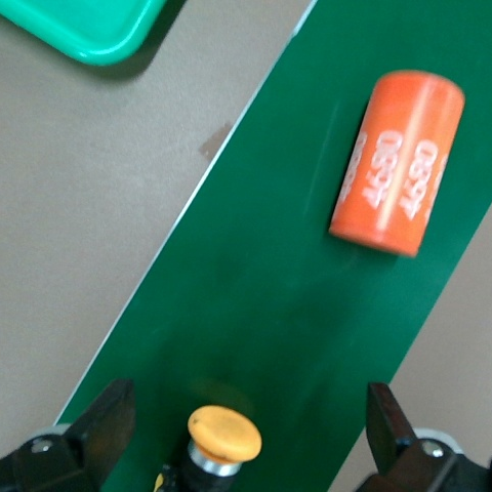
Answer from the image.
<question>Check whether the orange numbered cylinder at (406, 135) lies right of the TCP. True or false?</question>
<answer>true</answer>
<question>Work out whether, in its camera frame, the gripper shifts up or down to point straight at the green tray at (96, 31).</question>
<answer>up</answer>
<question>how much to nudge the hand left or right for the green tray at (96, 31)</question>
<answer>left by 10.5 centimeters</answer>
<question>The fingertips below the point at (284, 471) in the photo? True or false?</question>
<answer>false</answer>
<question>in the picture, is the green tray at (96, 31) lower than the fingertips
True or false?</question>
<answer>false</answer>
